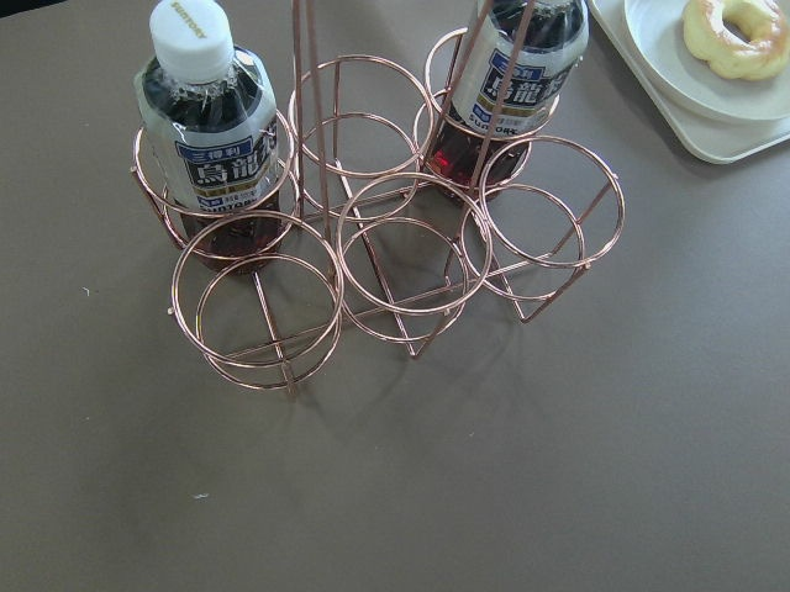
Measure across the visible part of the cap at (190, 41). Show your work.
Real span ≈ 2.9 cm
Edge pixels: (153, 41), (232, 41)
Span in the image = 232 - 153 = 79 px
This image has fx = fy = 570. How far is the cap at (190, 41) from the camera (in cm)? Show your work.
Depth = focal length * real span / span in the image = 570 * 2.9 / 79 = 20.9 cm
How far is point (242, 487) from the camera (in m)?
0.368
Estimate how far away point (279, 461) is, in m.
0.376
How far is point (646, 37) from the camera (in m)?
0.533
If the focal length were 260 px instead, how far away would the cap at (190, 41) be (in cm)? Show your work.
Depth = focal length * real span / span in the image = 260 * 2.9 / 79 = 9.5 cm
